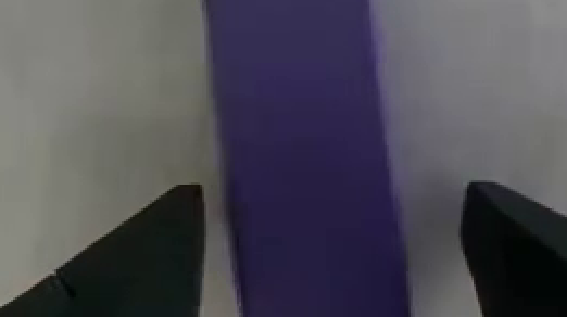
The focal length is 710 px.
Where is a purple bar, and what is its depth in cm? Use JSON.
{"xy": [303, 129], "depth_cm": 9.3}
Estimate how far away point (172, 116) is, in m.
0.11
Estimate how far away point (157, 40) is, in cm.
11.1
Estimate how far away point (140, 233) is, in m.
0.09
